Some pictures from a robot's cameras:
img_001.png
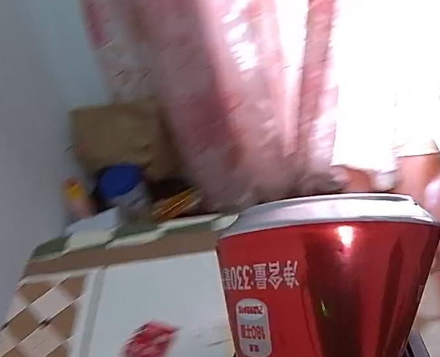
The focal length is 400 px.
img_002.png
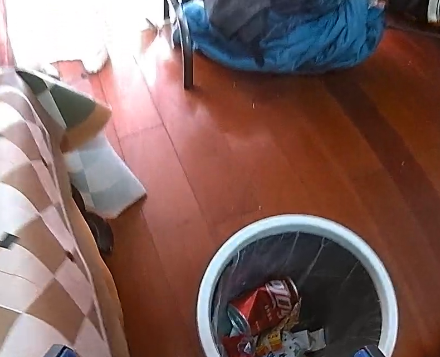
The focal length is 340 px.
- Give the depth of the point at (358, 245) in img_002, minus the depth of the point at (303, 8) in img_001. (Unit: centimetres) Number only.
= -42.3
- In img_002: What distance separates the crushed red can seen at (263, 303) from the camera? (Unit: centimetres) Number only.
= 50.3
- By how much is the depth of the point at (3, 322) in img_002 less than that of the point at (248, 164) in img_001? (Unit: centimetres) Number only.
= 89.9
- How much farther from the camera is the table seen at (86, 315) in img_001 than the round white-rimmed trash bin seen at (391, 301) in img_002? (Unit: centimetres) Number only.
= 7.4
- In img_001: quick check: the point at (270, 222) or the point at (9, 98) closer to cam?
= point at (270, 222)
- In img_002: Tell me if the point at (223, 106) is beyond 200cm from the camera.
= No
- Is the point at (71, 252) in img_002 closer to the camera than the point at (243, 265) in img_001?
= No
